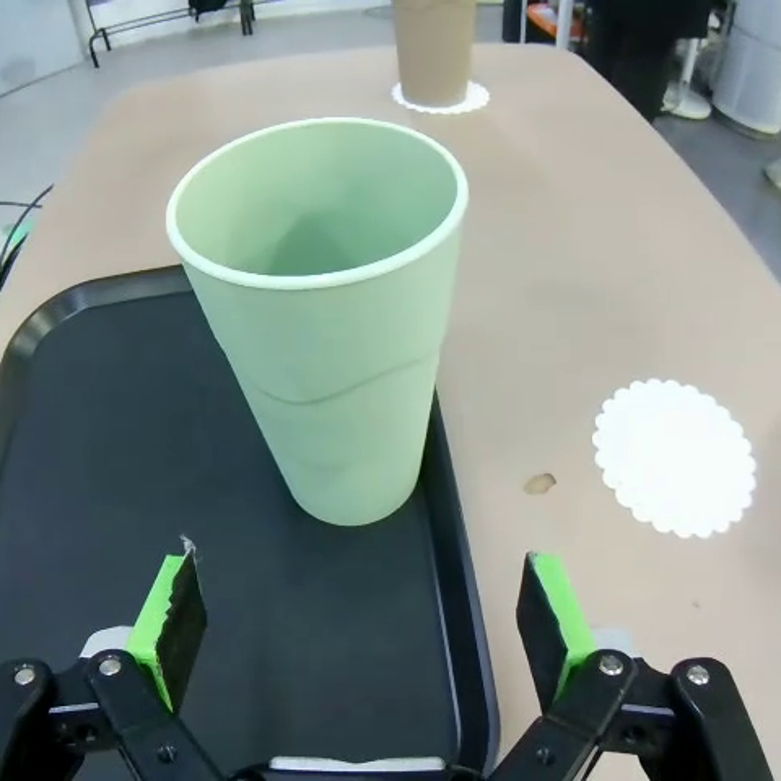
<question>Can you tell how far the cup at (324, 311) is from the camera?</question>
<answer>14.1 centimeters</answer>
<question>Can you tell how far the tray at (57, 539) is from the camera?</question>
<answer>27.2 centimeters</answer>
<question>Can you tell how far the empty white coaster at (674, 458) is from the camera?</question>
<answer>27.9 centimeters</answer>
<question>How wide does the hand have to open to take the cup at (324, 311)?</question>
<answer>7.4 centimeters</answer>
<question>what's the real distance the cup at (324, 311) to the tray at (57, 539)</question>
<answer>21.6 centimeters</answer>
